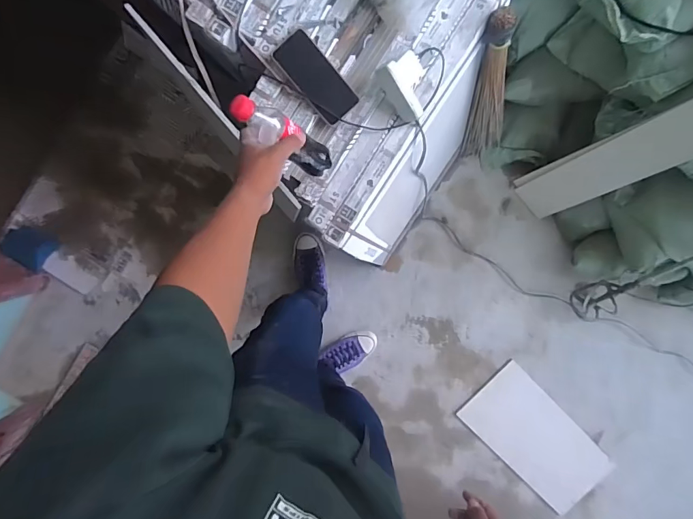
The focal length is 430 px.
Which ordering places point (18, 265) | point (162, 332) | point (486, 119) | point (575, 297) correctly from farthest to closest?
point (575, 297) → point (18, 265) → point (486, 119) → point (162, 332)

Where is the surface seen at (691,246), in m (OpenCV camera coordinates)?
(0.966, -0.036, 1.170)

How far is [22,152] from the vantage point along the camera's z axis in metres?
1.73

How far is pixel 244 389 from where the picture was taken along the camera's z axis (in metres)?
0.60

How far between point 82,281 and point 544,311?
1.52 metres

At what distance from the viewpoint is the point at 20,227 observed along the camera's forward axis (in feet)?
4.14

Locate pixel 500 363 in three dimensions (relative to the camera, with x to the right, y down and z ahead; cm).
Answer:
(52.7, 35.5, 144.6)

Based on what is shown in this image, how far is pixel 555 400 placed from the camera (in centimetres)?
144.8

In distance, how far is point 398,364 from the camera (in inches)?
56.58

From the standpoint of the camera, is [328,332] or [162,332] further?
[328,332]

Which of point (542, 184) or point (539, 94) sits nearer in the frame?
point (539, 94)

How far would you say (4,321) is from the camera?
3.885 feet

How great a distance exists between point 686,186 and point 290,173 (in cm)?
105.1

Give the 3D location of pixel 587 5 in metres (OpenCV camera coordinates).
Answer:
(0.583, -0.615, 1.013)

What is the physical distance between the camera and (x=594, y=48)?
1073 millimetres

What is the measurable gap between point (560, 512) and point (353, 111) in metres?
1.58

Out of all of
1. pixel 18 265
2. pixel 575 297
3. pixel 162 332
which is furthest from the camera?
pixel 575 297

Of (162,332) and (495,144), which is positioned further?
(495,144)

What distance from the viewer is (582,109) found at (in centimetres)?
120.6

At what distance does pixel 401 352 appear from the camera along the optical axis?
4.686 ft

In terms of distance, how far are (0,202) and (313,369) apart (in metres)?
1.64

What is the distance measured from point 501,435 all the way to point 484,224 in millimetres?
735

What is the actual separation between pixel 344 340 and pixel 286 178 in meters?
0.71
